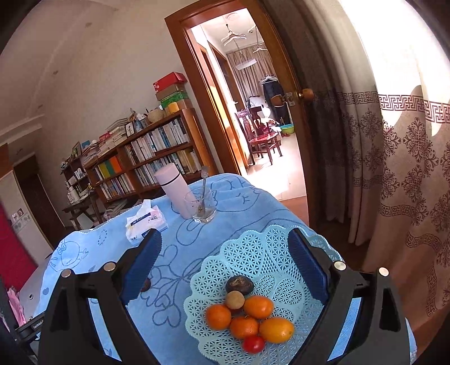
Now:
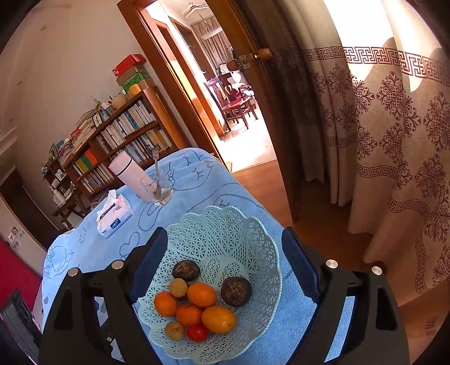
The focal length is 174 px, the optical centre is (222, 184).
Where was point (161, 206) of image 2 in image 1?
[203, 224]
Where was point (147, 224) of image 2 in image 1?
[188, 239]
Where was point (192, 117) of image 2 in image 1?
[224, 145]
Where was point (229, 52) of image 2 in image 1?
[260, 86]
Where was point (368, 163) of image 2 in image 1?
[389, 203]
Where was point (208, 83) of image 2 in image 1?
[238, 114]
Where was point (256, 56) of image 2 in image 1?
[300, 95]
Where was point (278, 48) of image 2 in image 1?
[316, 89]
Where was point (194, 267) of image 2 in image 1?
[250, 282]
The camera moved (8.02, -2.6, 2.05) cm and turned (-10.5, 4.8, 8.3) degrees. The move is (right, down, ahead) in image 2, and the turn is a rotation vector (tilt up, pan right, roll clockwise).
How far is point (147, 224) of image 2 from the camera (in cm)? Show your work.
Match in image 1: (188, 239)
Lens distortion: too large to triangulate
Depth by eye ≈ 38.9 cm
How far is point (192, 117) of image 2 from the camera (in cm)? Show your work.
Match in image 1: (224, 145)
Lens distortion: too large to triangulate
Depth by eye ≈ 134.9 cm
